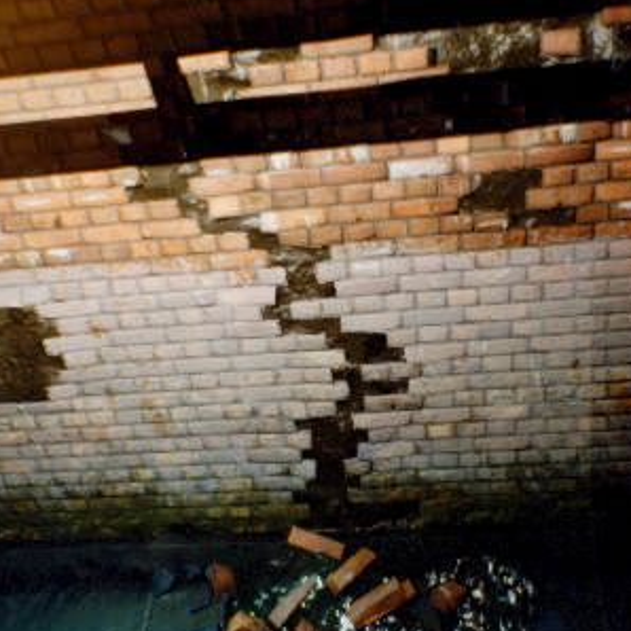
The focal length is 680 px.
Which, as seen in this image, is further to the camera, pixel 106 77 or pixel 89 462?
pixel 89 462

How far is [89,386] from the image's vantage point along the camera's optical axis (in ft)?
12.7

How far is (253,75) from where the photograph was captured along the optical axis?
3.05 meters

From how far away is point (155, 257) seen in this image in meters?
3.53

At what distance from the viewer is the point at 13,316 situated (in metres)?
3.72

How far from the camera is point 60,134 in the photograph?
3.36 meters

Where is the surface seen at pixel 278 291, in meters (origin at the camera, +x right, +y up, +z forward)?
(-0.17, 0.12, 3.47)

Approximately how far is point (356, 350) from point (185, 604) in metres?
1.78

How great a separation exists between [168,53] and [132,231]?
875 mm

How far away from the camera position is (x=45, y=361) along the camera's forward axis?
12.4 ft

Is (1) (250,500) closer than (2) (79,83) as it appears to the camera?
No

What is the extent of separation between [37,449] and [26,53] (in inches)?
84.0

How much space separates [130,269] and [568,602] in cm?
286

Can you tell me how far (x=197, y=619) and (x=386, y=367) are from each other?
1783mm

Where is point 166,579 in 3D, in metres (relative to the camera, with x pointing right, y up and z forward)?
(-0.84, -1.52, 3.96)

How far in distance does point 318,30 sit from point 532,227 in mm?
1292

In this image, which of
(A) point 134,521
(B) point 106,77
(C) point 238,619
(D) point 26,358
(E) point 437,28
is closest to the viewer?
(E) point 437,28

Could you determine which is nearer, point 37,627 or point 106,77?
point 106,77

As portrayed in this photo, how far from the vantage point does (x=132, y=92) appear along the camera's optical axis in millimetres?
3206

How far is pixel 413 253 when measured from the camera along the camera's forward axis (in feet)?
10.8

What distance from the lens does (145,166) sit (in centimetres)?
335

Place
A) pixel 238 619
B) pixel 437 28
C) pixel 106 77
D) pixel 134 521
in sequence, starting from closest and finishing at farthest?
1. pixel 437 28
2. pixel 106 77
3. pixel 238 619
4. pixel 134 521

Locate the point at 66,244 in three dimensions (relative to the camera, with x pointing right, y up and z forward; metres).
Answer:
(-1.23, 0.35, 3.59)
